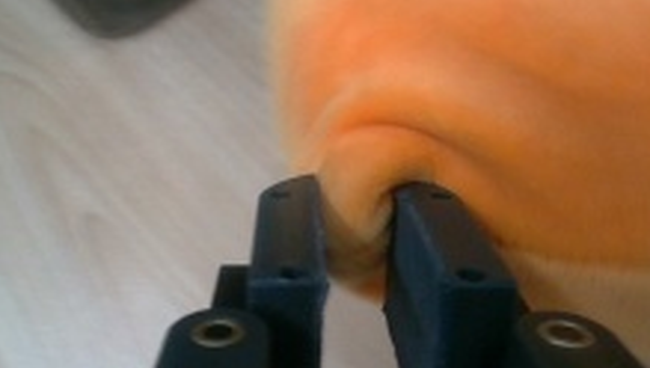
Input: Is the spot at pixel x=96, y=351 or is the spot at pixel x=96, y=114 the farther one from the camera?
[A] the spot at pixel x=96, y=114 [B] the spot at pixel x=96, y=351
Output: A
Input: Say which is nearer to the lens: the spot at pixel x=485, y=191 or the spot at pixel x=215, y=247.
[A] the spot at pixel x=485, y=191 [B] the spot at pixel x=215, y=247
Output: A
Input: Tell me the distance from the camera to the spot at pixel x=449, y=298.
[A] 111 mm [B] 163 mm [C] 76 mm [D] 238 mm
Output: C
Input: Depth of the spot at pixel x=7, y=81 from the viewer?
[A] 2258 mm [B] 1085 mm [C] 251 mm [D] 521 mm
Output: C
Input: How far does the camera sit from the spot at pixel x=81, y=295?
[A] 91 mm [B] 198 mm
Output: B
